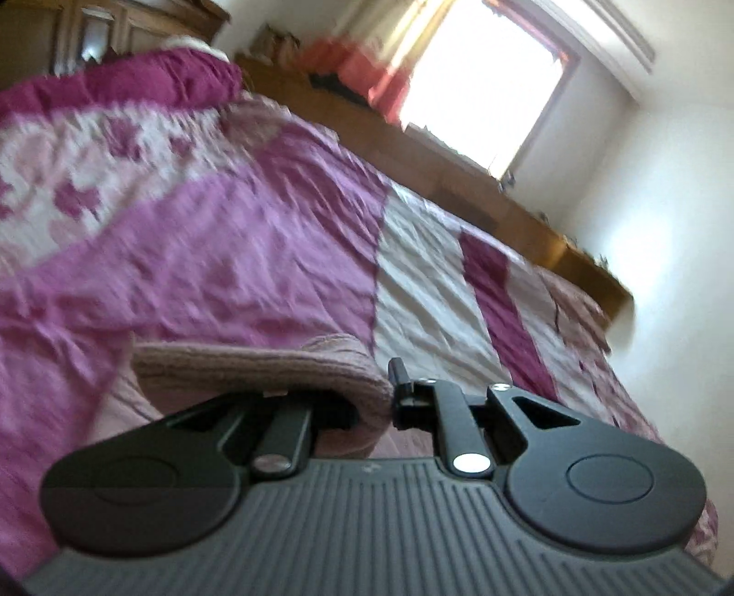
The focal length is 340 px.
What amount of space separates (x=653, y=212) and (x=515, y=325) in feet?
7.374

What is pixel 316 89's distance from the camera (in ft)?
6.650

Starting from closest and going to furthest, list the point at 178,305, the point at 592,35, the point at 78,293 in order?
the point at 78,293
the point at 178,305
the point at 592,35

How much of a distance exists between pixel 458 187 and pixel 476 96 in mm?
945

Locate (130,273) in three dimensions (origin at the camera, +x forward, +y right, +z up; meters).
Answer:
(0.323, -0.279, 0.009)

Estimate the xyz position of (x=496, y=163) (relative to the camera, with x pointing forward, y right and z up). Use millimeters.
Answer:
(2799, 1114, 1057)

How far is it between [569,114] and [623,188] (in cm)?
83.9

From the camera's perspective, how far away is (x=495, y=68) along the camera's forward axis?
2.400 meters

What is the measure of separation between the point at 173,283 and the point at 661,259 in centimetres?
271.9

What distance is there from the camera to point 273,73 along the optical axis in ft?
6.426

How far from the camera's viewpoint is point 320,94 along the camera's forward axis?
6.710 ft

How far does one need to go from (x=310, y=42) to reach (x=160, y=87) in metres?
2.017

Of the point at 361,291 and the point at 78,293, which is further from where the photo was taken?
the point at 361,291

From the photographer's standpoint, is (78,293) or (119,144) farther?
(119,144)

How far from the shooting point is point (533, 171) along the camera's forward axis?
2.751 m

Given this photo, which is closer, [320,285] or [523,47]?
[320,285]

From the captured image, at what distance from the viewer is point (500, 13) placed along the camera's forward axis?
2.112 m

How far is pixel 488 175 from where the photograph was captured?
2707 mm

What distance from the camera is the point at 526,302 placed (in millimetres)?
1037

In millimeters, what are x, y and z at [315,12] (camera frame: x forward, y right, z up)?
(2022, -442, 2102)

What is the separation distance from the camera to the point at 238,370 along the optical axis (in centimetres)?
8.9

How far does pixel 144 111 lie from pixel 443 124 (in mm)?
2545

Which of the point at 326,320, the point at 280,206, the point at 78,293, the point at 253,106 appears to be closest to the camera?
the point at 78,293
